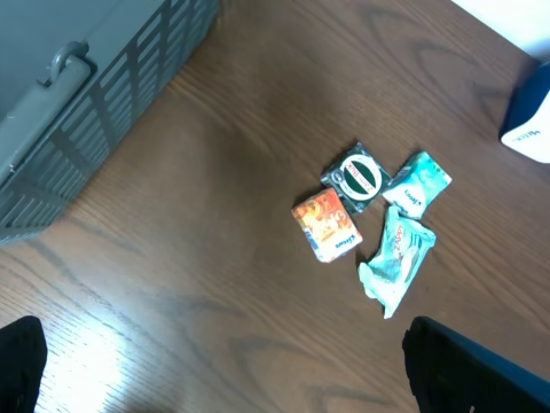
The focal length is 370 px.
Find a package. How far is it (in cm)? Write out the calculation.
Position in the image: (322, 216)
Edges: (311, 197), (343, 254)
Size in pixels = sqrt((343 - 311)^2 + (254 - 197)^2) = 65 px
Actual size: about 7.6 cm
Depth = focal length * actual size / size in pixels = 370 * 7.6 / 65 = 43.3 cm
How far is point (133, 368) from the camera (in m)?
0.41
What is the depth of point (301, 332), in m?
0.44
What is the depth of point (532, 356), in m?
0.48
